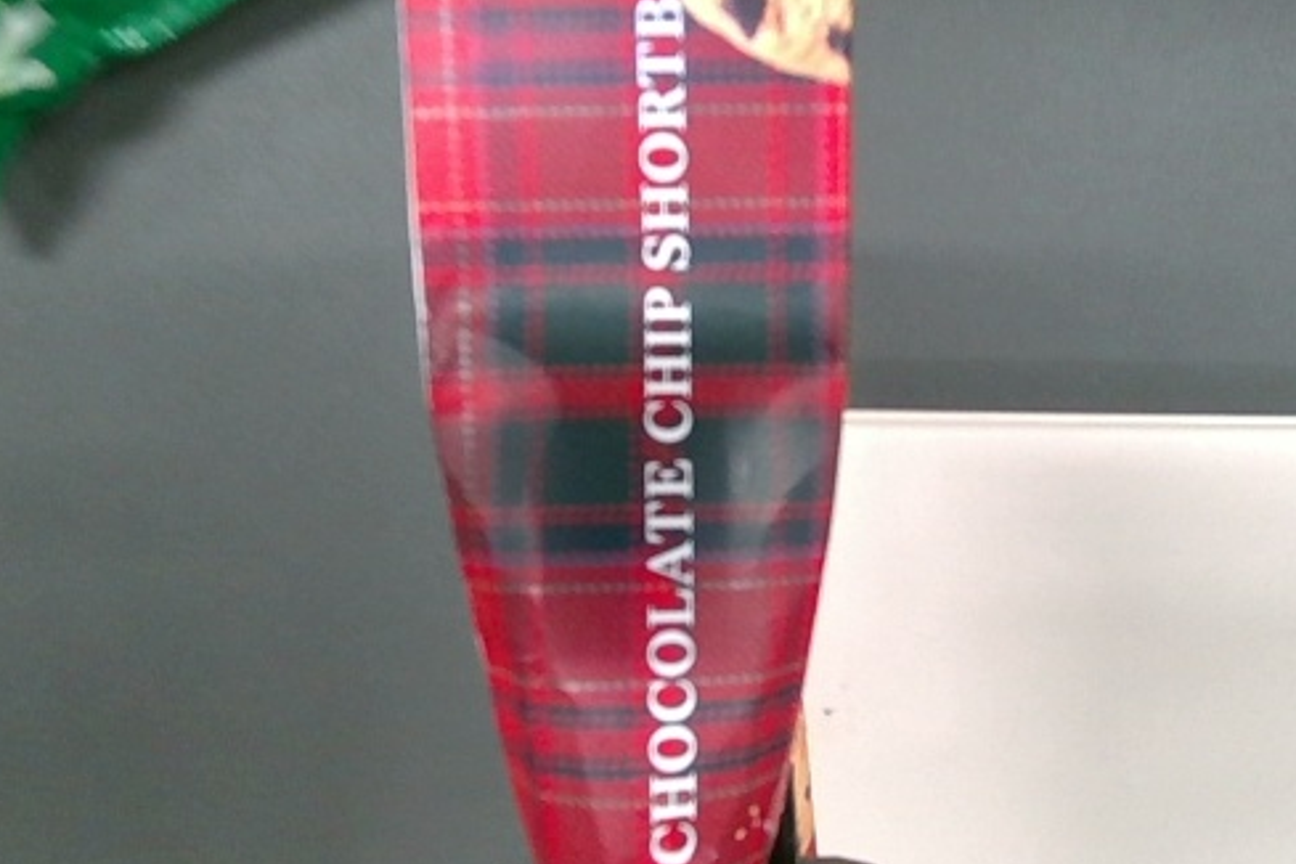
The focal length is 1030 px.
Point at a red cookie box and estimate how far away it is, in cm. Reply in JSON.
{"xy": [640, 430], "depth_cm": 9.6}
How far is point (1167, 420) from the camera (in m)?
0.43
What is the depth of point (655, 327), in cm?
9.5
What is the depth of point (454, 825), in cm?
45.0
